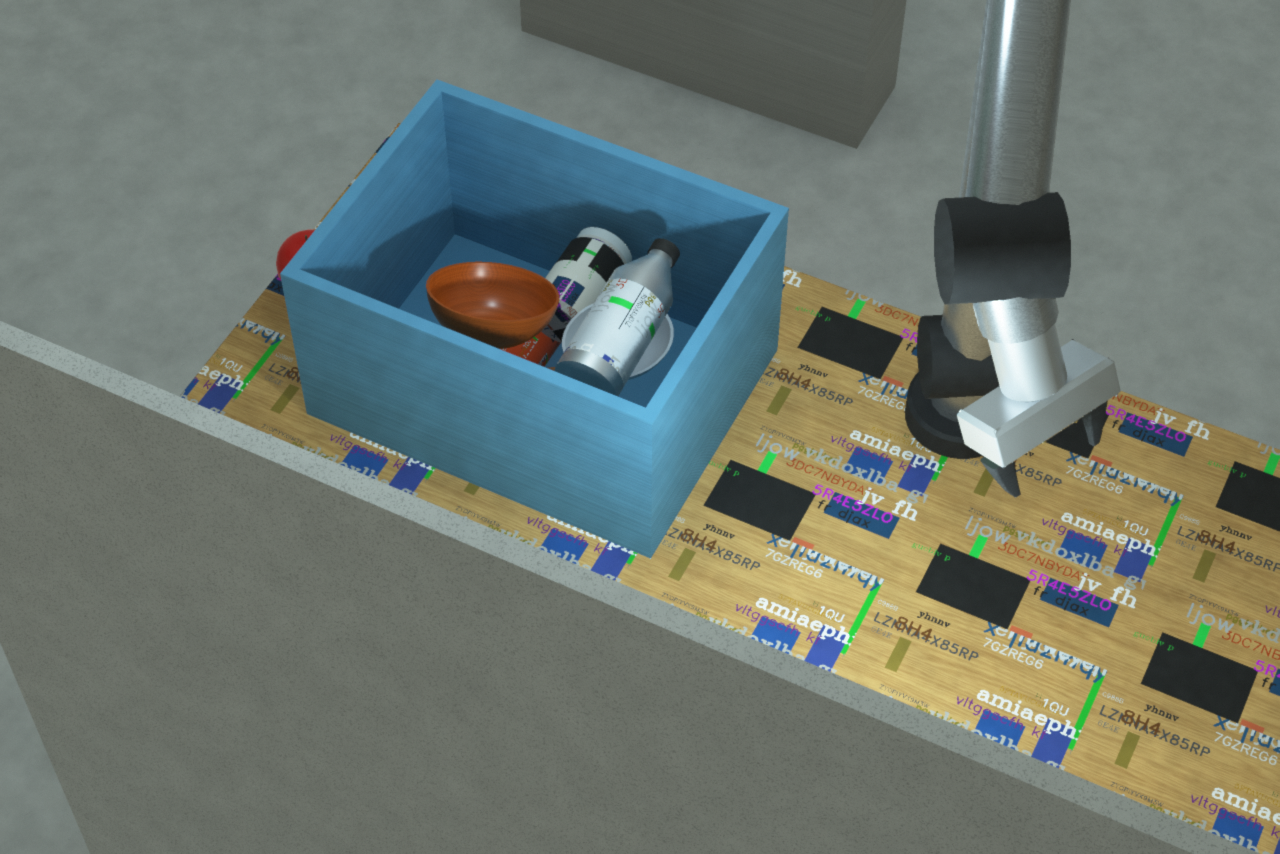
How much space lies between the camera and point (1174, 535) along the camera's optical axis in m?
2.218

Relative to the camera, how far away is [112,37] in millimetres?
3847

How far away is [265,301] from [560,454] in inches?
17.82

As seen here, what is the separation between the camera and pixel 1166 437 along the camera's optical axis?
7.523ft

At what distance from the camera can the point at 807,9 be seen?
3.503 meters

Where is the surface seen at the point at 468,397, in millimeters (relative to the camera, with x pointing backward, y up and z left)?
(-2139, 28, 165)

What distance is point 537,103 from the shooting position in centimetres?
375.1

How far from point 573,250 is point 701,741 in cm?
75.3

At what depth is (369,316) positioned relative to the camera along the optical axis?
211.6cm

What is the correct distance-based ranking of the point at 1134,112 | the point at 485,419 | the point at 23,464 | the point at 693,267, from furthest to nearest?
the point at 1134,112
the point at 693,267
the point at 485,419
the point at 23,464

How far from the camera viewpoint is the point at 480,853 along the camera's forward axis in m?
2.019

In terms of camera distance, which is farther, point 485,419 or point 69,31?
point 69,31

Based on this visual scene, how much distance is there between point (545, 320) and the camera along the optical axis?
2.179 meters

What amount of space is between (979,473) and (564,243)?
50.4cm

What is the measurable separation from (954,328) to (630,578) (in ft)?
1.313

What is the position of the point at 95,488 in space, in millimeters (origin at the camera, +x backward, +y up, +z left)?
(-1831, -51, 449)

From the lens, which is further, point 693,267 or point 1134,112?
point 1134,112
